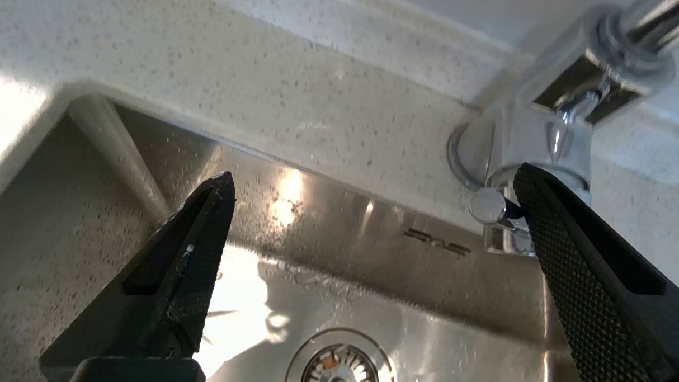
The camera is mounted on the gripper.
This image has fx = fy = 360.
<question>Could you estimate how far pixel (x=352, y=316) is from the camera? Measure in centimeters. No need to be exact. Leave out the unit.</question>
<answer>41</answer>
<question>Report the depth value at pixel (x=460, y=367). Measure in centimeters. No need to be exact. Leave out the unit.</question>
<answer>41</answer>
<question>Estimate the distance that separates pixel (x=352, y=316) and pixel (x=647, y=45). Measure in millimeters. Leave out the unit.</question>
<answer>345</answer>
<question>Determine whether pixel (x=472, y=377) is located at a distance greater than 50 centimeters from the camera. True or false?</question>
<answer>False.</answer>
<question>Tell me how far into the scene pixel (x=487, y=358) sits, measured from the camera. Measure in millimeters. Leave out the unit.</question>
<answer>417</answer>
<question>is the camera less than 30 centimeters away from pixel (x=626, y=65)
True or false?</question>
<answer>True.</answer>
